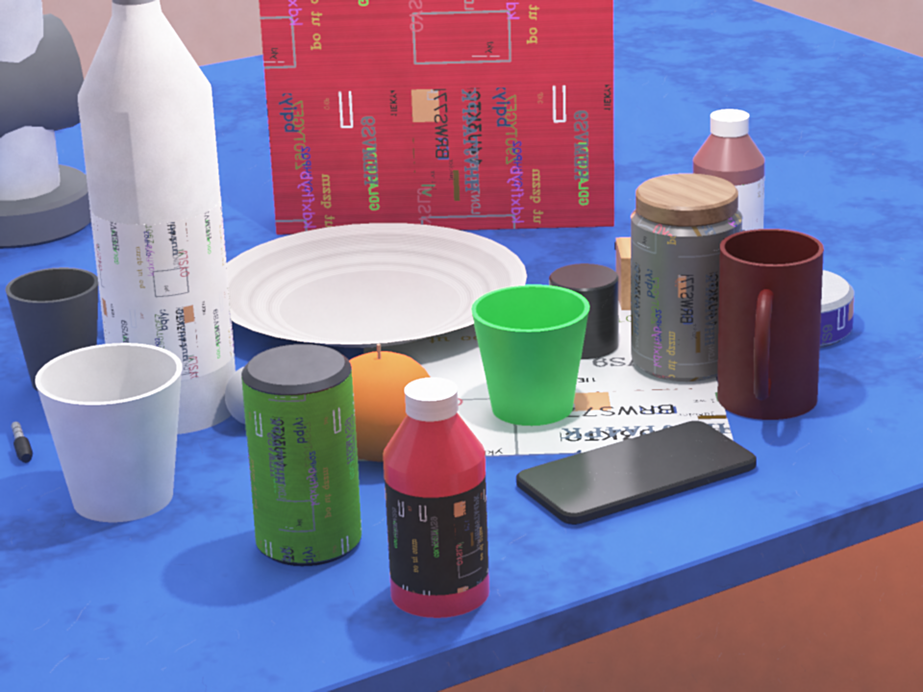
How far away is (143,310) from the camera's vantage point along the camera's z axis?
4.598 feet

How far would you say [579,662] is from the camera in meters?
2.44

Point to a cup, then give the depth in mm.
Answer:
(115, 435), 1291 mm

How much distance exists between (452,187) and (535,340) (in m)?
0.40

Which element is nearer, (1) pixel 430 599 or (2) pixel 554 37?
(1) pixel 430 599

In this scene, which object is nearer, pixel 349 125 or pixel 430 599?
pixel 430 599

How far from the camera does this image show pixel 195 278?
1402 mm

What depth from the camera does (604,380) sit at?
4.898ft

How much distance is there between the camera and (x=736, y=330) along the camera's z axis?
4.625 ft

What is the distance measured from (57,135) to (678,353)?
0.83 meters

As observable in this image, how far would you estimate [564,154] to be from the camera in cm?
174.8

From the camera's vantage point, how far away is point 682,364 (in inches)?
58.03

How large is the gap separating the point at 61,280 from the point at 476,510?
470mm

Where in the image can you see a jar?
(679, 273)

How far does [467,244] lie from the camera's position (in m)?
1.69

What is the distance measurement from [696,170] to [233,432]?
0.46 meters

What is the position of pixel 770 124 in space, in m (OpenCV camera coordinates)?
(0.298, -0.214, 2.011)

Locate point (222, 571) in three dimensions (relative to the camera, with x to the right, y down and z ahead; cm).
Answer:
(-14.5, 13.7, 126.6)

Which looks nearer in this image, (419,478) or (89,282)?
(419,478)
